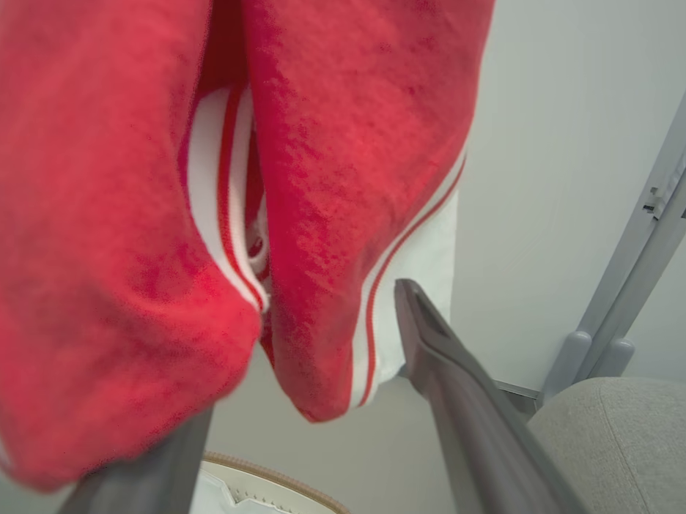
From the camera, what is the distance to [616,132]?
560mm

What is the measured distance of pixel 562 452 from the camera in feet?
1.230

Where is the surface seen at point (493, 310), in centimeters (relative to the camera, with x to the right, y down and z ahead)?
(28.8, 10.4, 70.8)

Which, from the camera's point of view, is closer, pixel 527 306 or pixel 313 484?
pixel 313 484

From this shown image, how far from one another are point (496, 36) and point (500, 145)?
0.153 m

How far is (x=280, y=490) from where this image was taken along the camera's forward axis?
0.437m

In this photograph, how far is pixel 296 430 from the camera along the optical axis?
0.686 m

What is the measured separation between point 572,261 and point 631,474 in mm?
404

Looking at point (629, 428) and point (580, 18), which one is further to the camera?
point (580, 18)

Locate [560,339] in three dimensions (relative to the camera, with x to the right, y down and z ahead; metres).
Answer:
(0.408, 0.156, 0.693)

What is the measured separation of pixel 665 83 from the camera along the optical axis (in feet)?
1.717

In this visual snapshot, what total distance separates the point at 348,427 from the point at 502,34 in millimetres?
715

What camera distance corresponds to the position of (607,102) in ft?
1.802

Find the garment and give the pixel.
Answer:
(134, 214)

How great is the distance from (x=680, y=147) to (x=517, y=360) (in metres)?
0.431

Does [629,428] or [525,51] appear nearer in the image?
[629,428]

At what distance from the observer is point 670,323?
0.633 meters

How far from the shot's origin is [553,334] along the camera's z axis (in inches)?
27.29
